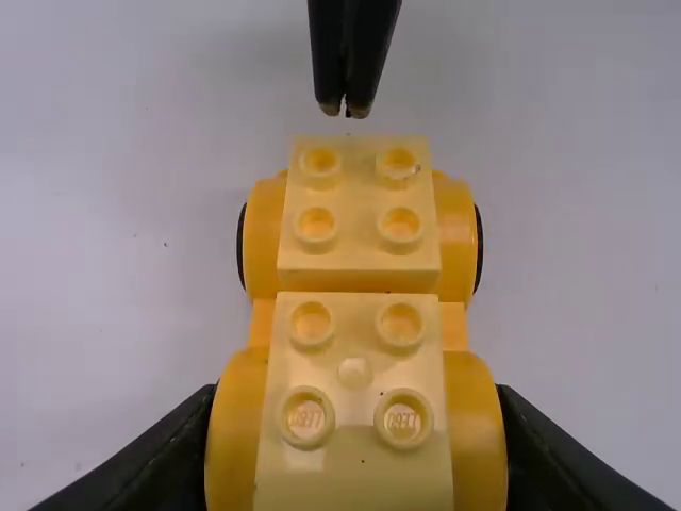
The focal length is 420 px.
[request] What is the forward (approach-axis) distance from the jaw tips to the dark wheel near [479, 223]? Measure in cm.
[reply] 3.2 cm
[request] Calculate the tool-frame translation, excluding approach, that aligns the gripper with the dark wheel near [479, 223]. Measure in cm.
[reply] 3.4 cm to the right, 3.3 cm up
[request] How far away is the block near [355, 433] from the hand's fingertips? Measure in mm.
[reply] 26 mm
